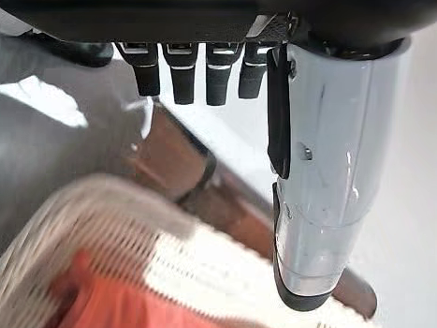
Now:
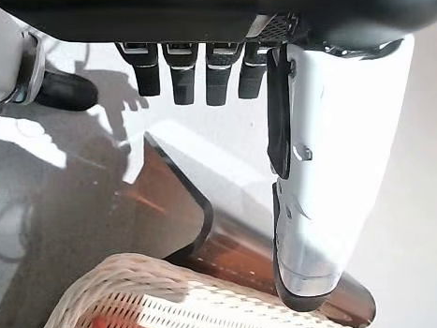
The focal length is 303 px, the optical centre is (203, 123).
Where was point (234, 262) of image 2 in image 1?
[236, 218]
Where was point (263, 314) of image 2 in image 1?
[263, 273]
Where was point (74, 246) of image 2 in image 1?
hidden
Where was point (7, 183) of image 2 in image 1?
[9, 128]
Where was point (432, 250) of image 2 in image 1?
[436, 269]
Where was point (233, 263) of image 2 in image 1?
[235, 219]
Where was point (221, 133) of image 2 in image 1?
[233, 112]
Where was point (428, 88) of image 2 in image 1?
out of view
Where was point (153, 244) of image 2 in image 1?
hidden
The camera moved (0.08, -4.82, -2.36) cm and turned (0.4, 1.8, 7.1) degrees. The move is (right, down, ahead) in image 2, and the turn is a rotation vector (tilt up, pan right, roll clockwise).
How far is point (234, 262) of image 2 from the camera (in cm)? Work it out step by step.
Match in image 1: (236, 218)
Lens distortion: small
Corrected for the turn = (236, 218) rotated by (-0.4, -1.8, -7.1) degrees = (238, 216)
Disparity in y = 216 - 262 = -46 px
Pixels from centre = 216 - 123 = 93 px
Depth = (focal length * move down - pixels from centre * move ahead) / disparity = (303 * (-4.82) - 93 * (-2.36)) / (-46) = (-1460.46 - (-219.48)) / (-46) = -1240.98 / (-46) = 27.0 cm
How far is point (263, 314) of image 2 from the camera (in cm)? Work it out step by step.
Match in image 1: (263, 273)
Lens distortion: small
Corrected for the turn = (263, 273) rotated by (-0.4, -1.8, -7.1) degrees = (271, 267)
Disparity in y = 267 - 314 = -47 px
Pixels from centre = 267 - 123 = 144 px
Depth = (focal length * move down - pixels from centre * move ahead) / disparity = (303 * (-4.82) - 144 * (-2.36)) / (-47) = (-1460.46 - (-339.84)) / (-47) = -1120.62 / (-47) = 23.8 cm
